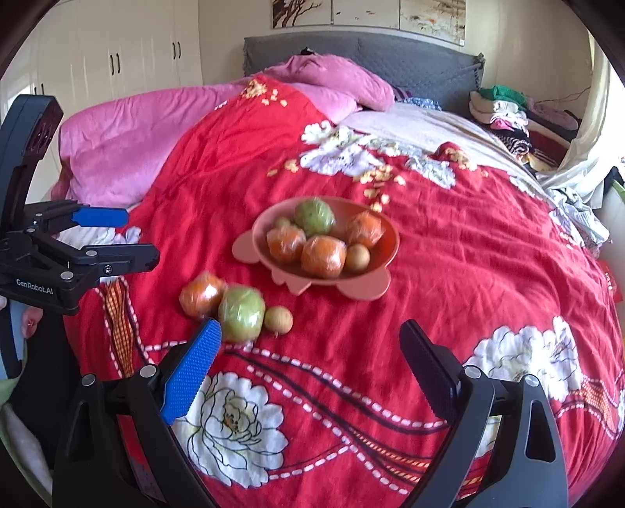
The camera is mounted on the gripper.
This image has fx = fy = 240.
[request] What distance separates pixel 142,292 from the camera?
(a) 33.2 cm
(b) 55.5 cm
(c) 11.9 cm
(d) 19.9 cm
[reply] d
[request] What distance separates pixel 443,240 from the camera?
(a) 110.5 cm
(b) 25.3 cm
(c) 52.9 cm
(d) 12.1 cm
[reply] b
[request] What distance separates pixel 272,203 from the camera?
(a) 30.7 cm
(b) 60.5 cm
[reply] a
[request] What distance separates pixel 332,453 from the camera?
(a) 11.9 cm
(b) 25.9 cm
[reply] a
